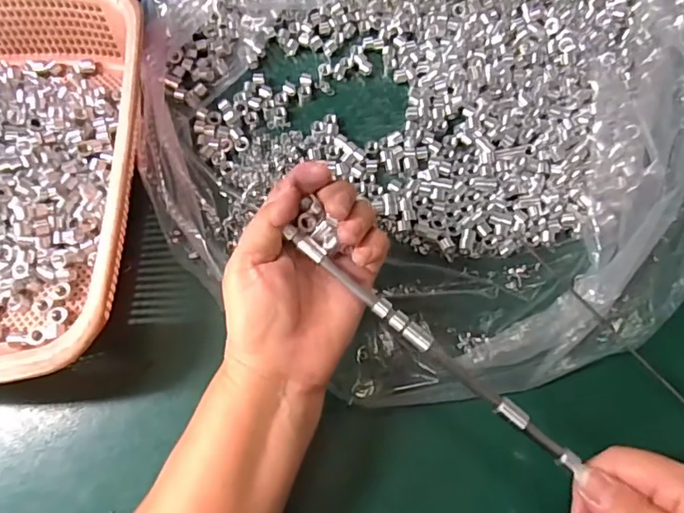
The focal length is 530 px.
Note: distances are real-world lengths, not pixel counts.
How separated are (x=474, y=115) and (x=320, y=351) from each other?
0.798 feet

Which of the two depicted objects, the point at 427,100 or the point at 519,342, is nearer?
the point at 519,342

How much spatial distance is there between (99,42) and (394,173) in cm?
26.6

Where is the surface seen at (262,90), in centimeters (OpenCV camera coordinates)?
(-6.6, -14.2, 43.9)

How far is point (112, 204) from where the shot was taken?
0.334 m

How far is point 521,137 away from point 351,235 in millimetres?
202

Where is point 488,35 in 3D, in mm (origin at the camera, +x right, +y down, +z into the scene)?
(126, -191, 444)

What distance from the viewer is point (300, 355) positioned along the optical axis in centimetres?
30.7

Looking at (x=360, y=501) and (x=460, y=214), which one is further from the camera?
(x=460, y=214)

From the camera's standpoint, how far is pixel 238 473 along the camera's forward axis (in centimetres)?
29.4

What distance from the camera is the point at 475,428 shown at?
0.378m

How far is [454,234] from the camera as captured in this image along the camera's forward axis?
0.408 meters

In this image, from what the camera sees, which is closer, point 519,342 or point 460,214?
point 519,342

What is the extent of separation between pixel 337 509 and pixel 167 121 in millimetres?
303

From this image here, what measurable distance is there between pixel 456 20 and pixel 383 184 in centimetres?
16.9

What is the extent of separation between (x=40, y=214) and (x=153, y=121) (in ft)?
0.345

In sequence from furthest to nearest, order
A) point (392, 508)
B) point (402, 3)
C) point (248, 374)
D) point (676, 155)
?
point (402, 3) → point (676, 155) → point (392, 508) → point (248, 374)

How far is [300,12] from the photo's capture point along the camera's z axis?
457 millimetres

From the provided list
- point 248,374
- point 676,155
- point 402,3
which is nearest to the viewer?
point 248,374

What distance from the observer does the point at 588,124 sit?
42.0 cm

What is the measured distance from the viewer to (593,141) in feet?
1.369

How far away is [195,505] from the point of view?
0.286m

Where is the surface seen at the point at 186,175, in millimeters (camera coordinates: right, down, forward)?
(-119, -64, 405)
